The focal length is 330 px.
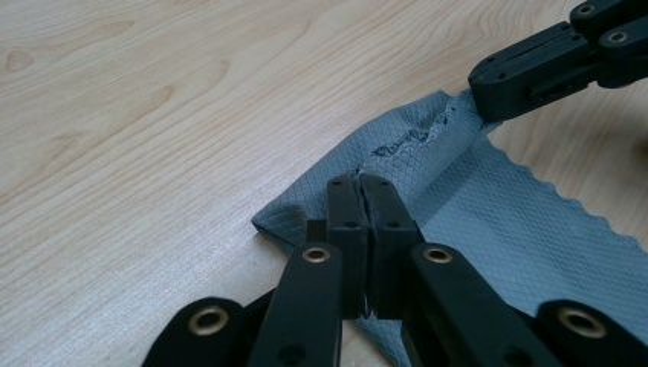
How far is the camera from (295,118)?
0.546 feet

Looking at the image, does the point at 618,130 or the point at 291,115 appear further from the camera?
the point at 618,130

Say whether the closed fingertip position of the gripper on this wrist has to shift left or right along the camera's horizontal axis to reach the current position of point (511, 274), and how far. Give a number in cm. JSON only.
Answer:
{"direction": "right", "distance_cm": 6.0}

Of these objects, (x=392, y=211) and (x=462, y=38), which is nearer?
(x=392, y=211)

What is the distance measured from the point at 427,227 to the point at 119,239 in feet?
0.390

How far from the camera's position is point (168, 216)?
131mm

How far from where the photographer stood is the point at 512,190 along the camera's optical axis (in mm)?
158

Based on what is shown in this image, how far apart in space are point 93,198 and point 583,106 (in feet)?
0.882

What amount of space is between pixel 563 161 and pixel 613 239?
50mm

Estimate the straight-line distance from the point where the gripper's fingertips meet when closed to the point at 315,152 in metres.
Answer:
0.051

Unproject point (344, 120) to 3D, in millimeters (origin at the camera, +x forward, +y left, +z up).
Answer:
(170, -11, 32)

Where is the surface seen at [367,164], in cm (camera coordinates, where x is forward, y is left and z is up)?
(11.3, -1.5, 0.6)

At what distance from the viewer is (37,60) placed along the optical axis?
163 millimetres

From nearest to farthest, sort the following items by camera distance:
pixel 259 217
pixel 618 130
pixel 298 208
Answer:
pixel 298 208 → pixel 259 217 → pixel 618 130

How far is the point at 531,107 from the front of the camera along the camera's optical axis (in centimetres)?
13.3

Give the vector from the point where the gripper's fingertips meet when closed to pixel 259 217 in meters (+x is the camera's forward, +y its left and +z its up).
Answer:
(0.016, 0.035, -0.007)

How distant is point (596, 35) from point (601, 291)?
95mm

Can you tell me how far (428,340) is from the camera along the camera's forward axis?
63mm

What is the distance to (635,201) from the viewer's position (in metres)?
0.169

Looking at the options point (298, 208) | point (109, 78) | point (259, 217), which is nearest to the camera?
point (298, 208)

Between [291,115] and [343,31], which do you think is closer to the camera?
[291,115]

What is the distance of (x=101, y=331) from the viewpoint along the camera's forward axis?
0.107 metres

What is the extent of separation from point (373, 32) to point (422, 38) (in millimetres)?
33

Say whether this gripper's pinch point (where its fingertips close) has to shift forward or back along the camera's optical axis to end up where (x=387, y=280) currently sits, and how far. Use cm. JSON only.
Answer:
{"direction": "back", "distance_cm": 3.7}

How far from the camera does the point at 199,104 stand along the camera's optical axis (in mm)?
163

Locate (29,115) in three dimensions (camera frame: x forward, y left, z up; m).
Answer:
(0.146, 0.130, 0.030)
